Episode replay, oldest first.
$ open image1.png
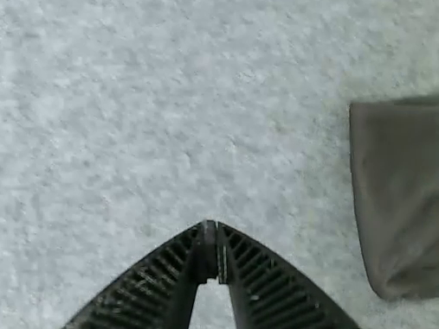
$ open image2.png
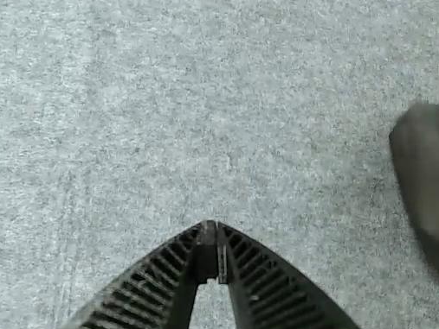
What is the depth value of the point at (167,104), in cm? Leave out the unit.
35.0

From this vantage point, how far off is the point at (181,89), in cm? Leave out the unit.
35.3

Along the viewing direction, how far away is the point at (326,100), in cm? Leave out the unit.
35.1

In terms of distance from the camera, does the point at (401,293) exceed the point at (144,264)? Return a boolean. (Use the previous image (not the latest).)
true

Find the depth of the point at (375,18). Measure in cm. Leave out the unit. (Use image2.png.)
36.6

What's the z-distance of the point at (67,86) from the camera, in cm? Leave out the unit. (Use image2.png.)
35.3

